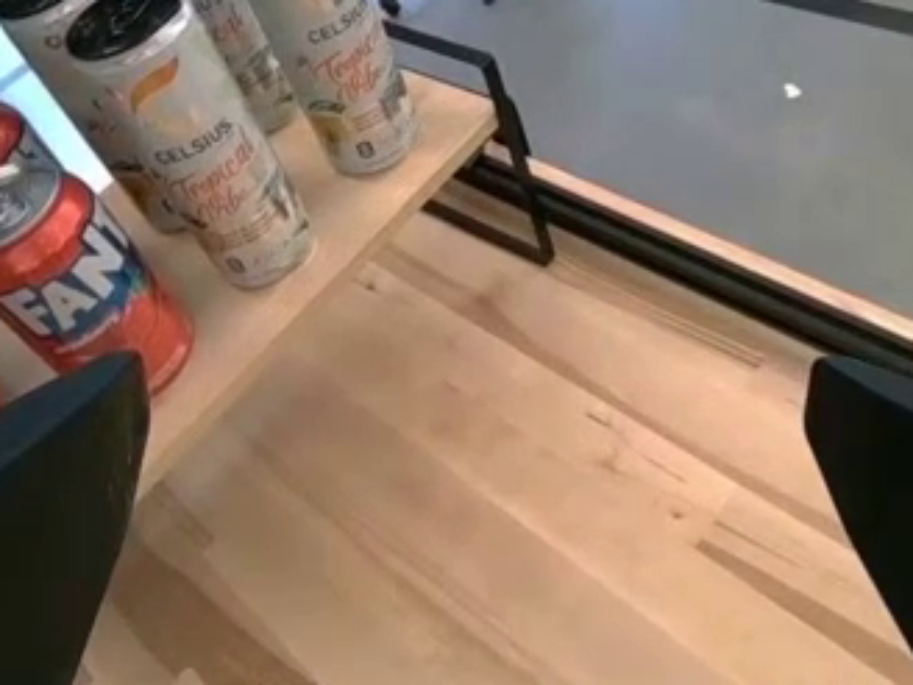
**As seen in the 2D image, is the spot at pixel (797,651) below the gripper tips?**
Yes.

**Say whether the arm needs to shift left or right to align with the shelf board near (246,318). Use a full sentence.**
For alignment with the shelf board near (246,318), the direction of travel is left.

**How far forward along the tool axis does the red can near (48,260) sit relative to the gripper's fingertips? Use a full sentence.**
The forward offset of the red can near (48,260) from the gripper's fingertips along the tool axis is 9.7 inches.

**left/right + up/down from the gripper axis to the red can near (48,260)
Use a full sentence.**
It's 6.3 inches to the left and 3.3 inches down in the gripper's frame.

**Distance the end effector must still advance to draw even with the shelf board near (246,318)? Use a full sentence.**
Projected onto the approach axis, the distance from the fingertips to the shelf board near (246,318) comes to 12.8 inches.

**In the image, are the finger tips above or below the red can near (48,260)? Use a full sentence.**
In the image, the finger tips are below the red can near (48,260).

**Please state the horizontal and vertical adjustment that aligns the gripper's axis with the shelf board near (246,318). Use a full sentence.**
Move the gripper 3.8 inches to the left and 5.8 inches down.

